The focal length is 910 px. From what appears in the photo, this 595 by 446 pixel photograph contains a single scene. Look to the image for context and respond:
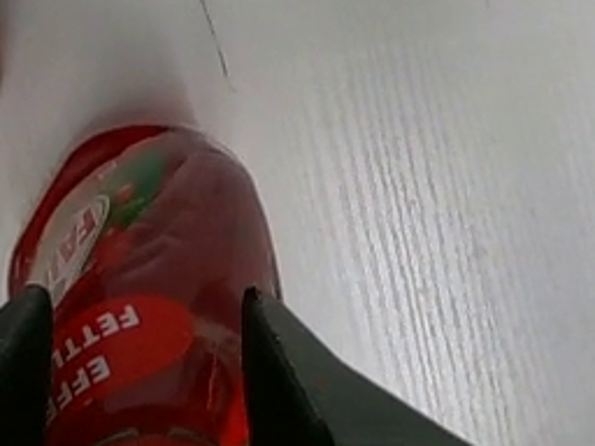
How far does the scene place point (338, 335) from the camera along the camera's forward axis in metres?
0.32

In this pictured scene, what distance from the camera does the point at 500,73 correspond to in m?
0.31

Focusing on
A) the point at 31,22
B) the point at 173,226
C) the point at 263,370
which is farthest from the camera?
the point at 31,22

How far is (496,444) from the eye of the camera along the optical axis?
33.0cm

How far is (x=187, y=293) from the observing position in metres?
0.16

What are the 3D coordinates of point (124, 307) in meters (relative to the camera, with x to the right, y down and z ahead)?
(-0.030, 0.014, 0.153)

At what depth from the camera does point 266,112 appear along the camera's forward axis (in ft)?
1.00

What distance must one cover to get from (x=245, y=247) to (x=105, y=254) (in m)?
0.04

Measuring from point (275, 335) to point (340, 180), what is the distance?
7.54 inches

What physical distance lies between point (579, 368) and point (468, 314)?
0.140ft

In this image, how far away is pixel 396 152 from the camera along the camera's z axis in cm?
31.2

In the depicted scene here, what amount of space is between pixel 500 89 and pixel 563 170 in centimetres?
3.5

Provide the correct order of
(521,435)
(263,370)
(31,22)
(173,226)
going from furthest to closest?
(521,435) → (31,22) → (173,226) → (263,370)

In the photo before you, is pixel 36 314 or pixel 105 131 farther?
pixel 105 131

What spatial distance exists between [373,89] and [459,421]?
4.67 inches

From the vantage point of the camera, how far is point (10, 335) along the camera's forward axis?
0.12 m

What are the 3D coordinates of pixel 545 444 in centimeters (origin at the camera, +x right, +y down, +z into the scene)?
(8.4, 7.6, 33.2)

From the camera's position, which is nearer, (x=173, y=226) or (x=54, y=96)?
(x=173, y=226)

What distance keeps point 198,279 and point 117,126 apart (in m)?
0.14

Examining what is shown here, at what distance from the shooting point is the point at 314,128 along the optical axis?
1.009 feet

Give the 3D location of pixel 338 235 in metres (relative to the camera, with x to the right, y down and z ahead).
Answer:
(0.013, 0.004, 0.314)

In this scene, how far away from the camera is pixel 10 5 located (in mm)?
291
